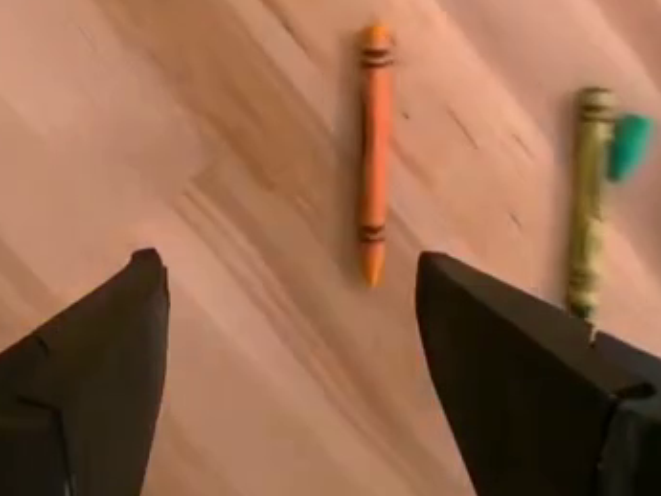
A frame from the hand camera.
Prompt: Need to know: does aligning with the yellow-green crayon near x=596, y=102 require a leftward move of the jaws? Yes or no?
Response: No

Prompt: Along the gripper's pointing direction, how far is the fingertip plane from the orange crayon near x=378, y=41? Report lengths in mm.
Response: Roughly 118 mm ahead of the tips.

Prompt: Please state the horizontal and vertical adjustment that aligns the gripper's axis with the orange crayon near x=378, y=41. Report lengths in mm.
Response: It's 35 mm to the right and 23 mm up.

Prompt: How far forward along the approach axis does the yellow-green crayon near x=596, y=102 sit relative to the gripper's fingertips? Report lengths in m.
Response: About 0.12 m.

